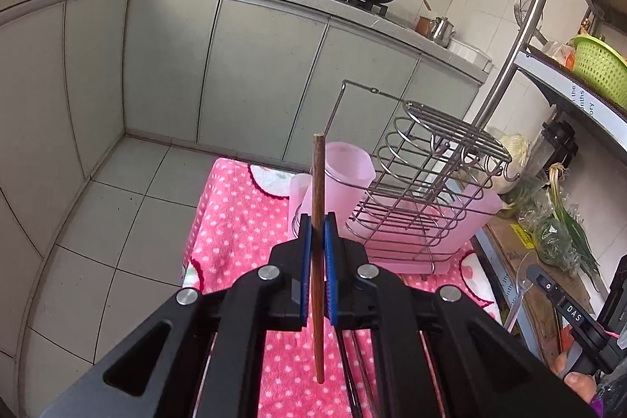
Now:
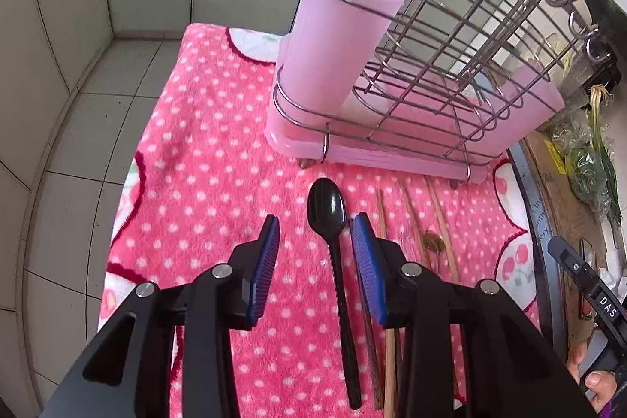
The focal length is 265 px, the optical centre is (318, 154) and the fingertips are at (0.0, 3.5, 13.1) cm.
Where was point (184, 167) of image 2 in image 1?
[230, 273]
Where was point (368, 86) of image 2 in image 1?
[356, 215]
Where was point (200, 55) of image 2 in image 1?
[231, 189]
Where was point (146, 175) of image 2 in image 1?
[203, 277]
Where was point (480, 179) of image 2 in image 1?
[444, 271]
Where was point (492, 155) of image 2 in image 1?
[451, 252]
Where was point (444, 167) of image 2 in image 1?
[414, 266]
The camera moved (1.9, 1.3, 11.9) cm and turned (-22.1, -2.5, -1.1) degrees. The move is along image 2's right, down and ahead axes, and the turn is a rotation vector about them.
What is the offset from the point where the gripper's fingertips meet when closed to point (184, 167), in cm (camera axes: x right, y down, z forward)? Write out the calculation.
Match in image 1: (230, 273)
Lens distortion: significant, but it mostly cancels in the depth
Corrected for the turn = (230, 273) rotated by (22.1, 2.5, 1.1) degrees = (249, 161)
Shift in x = 249 - 184 = 65 px
Pixels from centre = 249 - 318 = -69 px
Depth = (focal length * move right - pixels from centre * move ahead) / shift = (265 * 1.9 - (-69) * 11.9) / 65 = (503.5 - (-821.1)) / 65 = 1324.6 / 65 = 20.4 cm
Right of the camera ≈ -11.4 cm
Down from the camera ≈ 1.1 cm
Offset = (right, down, depth) - fingertips = (-11.4, 1.1, 20.4) - (0.0, 3.5, 13.1) = (-11.4, -2.4, 7.3) cm
Is that point where the fingertips would close? no
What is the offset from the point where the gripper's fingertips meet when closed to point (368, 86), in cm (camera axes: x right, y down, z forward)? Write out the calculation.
Match in image 1: (356, 215)
Lens distortion: too large to triangulate
Depth ≈ 25.8 cm
Right of the camera ≈ 5.0 cm
Down from the camera ≈ -6.9 cm
Offset = (right, down, depth) - fingertips = (5.0, -6.9, 25.8) - (0.0, 3.5, 13.1) = (5.0, -10.4, 12.7) cm
Is that point where the fingertips would close? no
